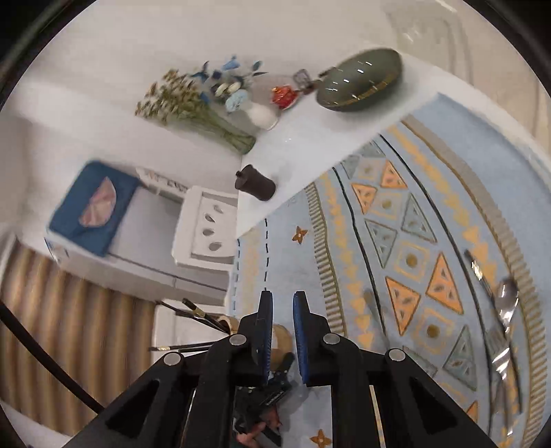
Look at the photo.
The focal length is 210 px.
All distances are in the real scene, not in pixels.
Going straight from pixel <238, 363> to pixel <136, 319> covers 165 cm.
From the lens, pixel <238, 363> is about 7 cm away.
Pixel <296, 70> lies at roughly 64 cm from the camera.
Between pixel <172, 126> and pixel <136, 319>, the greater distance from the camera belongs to pixel <136, 319>.
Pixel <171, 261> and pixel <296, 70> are 110 cm apart.
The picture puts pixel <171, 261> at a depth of 104 cm.
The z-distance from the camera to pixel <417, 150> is 28 cm.
